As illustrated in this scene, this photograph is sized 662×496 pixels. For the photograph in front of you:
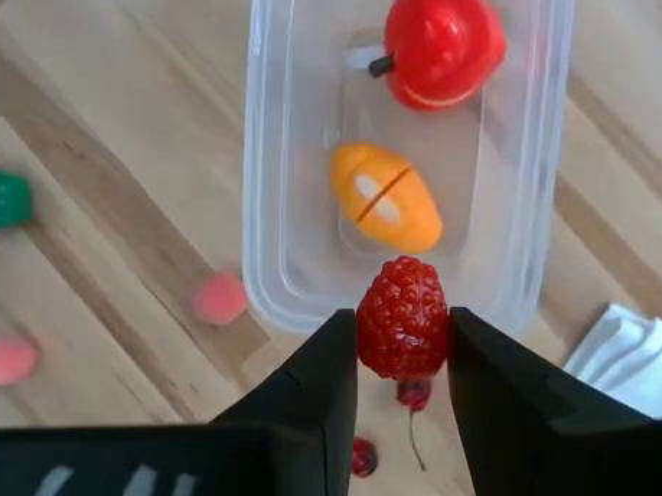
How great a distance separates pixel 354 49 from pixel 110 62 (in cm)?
15.4

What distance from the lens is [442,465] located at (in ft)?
0.929

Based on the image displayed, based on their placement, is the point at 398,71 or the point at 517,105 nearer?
the point at 398,71

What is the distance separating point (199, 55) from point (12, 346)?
226mm

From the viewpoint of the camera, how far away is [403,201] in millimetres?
237

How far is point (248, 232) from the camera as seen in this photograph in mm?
201

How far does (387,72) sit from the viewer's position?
230 mm

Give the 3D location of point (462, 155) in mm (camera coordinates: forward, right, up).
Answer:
(258, 74, 52)

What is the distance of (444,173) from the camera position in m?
0.261

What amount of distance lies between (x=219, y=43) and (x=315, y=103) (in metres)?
0.068

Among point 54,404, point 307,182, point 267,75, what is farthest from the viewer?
point 54,404

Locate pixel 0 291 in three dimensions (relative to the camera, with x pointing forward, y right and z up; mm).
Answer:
(339, -228, -31)

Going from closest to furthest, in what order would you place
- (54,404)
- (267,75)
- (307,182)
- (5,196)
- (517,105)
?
(267,75), (517,105), (307,182), (5,196), (54,404)

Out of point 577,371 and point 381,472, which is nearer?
point 577,371

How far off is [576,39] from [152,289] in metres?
0.290

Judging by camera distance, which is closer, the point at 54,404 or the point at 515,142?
the point at 515,142

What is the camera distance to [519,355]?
0.077 meters

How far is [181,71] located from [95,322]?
0.174m

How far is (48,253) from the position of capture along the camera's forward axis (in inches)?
12.83

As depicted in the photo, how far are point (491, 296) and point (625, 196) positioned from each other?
89 millimetres

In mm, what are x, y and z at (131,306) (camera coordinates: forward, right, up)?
(317, -130, -38)

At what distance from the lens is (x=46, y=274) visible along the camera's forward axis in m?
0.328

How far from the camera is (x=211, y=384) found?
1.019 ft
